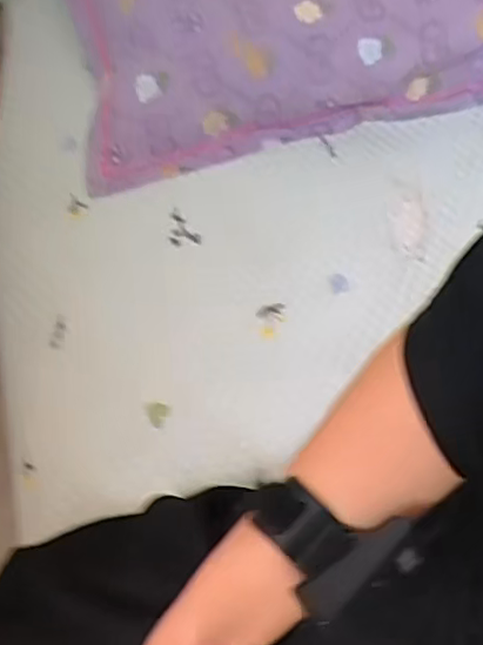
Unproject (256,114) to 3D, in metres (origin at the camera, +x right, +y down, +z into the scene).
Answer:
(0.013, -0.204, 0.746)

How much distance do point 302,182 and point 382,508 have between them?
1.511 feet

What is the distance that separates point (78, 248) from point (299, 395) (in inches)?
11.05

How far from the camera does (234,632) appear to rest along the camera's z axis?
0.343 metres

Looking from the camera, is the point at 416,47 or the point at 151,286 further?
the point at 416,47

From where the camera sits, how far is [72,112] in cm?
78.5

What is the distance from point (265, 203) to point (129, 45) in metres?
0.202

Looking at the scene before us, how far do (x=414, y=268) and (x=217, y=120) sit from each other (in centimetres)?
24.6

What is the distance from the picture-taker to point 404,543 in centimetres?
33.9

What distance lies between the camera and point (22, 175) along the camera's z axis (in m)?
0.747

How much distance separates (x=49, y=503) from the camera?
0.590 m

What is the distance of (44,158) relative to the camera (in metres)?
0.750

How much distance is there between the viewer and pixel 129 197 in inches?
28.66

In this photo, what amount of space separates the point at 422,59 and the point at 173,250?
0.312 meters

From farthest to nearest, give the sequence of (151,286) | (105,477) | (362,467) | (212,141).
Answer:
(212,141), (151,286), (105,477), (362,467)

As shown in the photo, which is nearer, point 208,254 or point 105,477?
point 105,477

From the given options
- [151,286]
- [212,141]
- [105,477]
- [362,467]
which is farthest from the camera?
[212,141]

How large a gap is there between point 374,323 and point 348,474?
30.9 cm

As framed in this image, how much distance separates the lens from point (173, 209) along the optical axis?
71.3cm

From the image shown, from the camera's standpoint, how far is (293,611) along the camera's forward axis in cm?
35.0

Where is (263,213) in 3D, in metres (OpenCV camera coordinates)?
(0.021, -0.106, 0.728)

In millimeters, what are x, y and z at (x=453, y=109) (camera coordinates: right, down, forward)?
(221, -217, 795)
